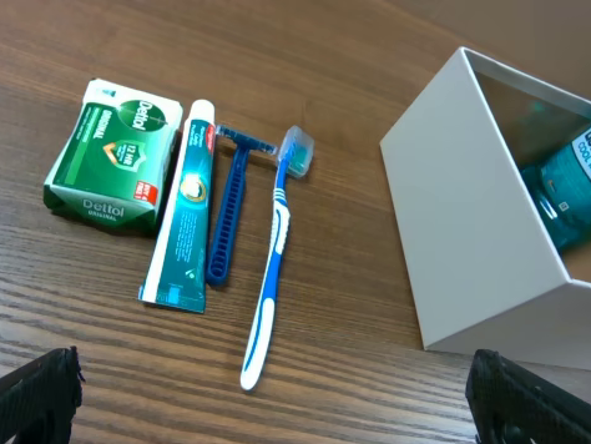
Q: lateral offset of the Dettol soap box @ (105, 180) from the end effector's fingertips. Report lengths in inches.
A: left: 3.4
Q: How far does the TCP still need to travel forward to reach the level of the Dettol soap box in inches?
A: 4.9
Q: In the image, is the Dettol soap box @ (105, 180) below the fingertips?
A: no
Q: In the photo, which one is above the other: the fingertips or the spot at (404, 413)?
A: the fingertips
